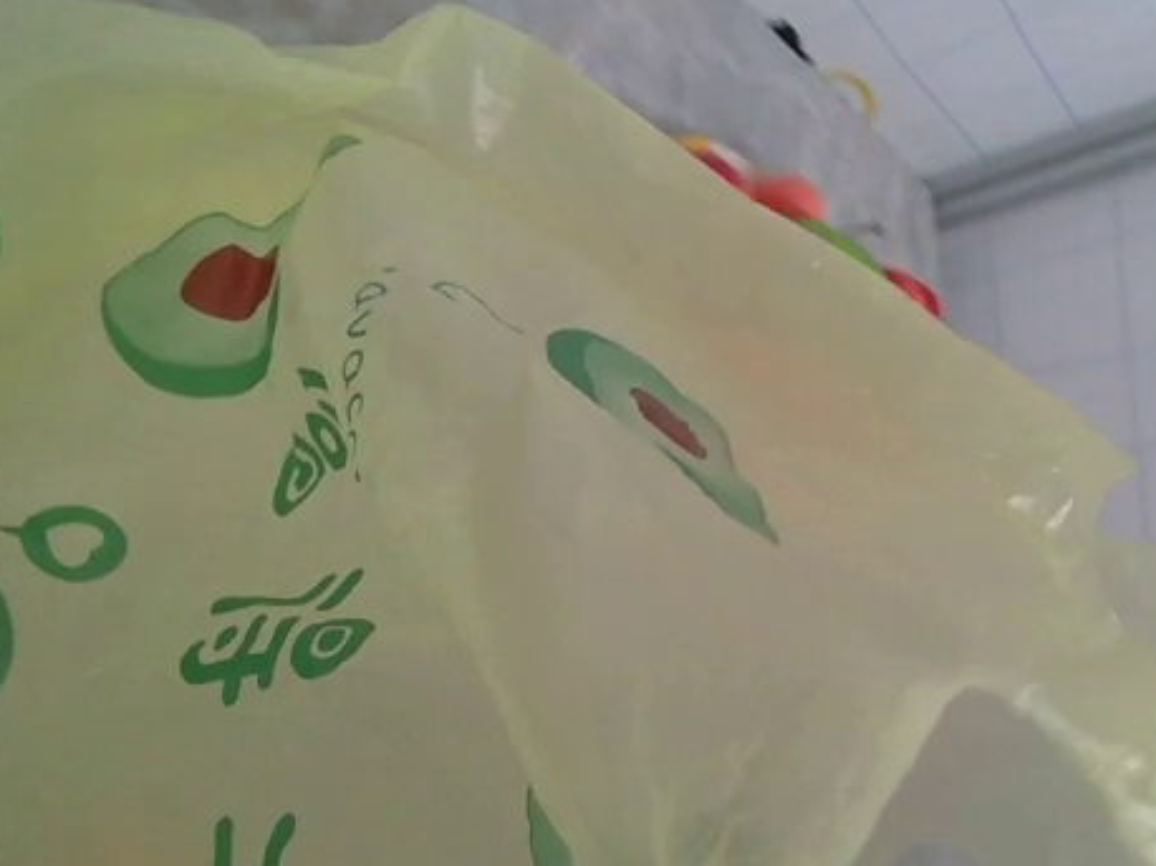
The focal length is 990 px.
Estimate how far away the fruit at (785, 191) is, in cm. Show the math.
Actual size ≈ 3.7 cm
Edge pixels: (760, 179), (828, 213)
Size in pixels = √((828 − 760)² + (213 − 179)²) = 76 px
Depth = focal length × actual size ÷ size in pixels = 990 × 3.7 ÷ 76 = 48.2 cm
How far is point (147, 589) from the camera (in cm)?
19.4
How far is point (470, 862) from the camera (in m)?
0.215
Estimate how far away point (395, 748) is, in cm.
21.4
